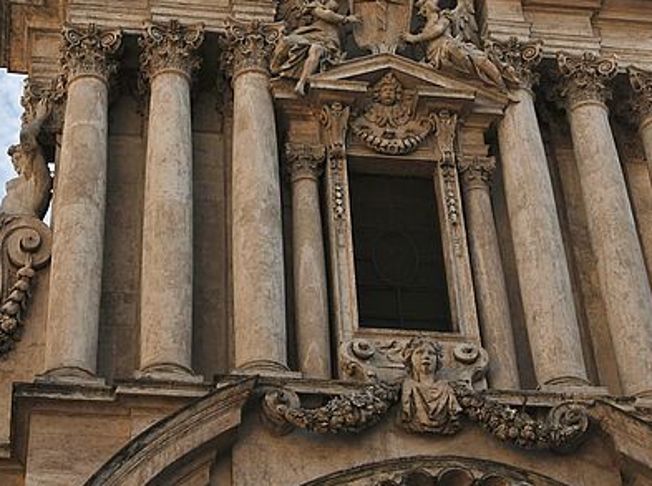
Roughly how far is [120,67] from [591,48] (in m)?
5.46

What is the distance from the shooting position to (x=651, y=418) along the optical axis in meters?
15.6

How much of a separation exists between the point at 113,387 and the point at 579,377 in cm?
444

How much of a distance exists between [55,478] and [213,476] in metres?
1.35

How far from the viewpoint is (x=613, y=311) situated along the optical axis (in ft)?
55.7

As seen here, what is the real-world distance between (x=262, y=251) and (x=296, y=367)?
1.17 meters

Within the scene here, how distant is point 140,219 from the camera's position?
1724cm

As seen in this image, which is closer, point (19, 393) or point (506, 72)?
point (19, 393)

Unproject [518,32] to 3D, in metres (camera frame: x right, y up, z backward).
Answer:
(2.21, 2.42, -19.22)

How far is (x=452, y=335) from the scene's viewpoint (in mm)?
16437

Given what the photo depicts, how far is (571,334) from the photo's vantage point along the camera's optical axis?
16.4 metres

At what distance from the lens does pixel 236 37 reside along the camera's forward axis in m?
18.2

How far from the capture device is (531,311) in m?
16.7

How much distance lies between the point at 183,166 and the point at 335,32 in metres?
2.86

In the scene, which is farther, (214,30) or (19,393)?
(214,30)

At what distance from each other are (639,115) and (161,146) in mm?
5659

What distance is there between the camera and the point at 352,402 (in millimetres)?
14791

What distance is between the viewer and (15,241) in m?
17.0

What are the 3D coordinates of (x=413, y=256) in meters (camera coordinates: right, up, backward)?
(0.91, -0.14, -17.46)

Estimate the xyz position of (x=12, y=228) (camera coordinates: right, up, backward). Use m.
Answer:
(-3.22, 0.15, -17.11)

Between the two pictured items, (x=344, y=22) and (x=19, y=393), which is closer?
(x=19, y=393)
